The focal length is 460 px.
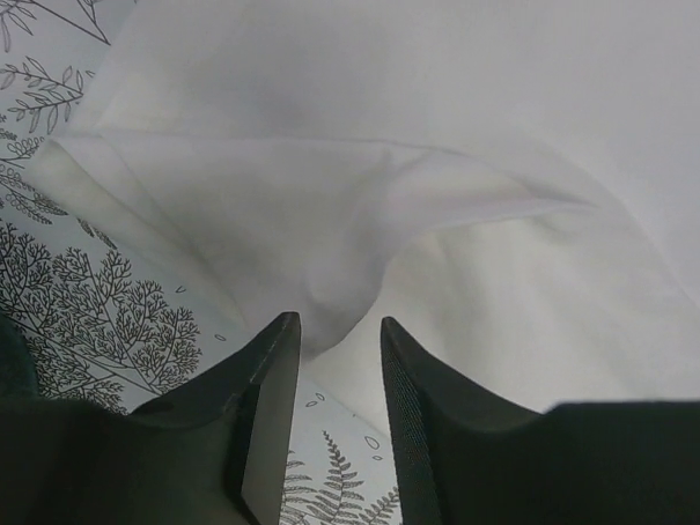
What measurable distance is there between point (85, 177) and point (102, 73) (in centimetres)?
3.7

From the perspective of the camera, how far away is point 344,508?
217 millimetres

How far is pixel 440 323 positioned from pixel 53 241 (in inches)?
6.08

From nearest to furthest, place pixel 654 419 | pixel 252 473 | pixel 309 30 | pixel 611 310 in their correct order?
pixel 654 419
pixel 252 473
pixel 309 30
pixel 611 310

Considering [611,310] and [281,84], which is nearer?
[281,84]

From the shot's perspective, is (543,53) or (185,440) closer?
(185,440)

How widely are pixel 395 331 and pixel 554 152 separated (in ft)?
0.29

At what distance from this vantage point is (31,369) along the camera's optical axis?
18.7 cm

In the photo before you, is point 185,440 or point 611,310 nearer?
point 185,440

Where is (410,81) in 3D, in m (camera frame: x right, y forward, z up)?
(0.020, 0.152, 0.060)

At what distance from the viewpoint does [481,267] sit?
175 mm

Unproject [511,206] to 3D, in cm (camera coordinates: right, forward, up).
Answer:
(5.9, 16.6, 2.0)

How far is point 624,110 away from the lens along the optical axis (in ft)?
0.51

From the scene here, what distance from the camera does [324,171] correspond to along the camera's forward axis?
16.3 centimetres

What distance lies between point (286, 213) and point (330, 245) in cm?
2.0

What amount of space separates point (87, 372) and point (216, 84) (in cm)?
13.3

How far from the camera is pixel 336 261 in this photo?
172 millimetres

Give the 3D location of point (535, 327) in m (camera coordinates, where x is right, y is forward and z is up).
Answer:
(0.075, 0.184, -0.026)

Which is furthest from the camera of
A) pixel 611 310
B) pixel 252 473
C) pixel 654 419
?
pixel 611 310

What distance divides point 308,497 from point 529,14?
0.22 metres

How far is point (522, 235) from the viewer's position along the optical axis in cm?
17.0

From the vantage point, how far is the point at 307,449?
0.20 meters

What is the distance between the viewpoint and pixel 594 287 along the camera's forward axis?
0.582 feet
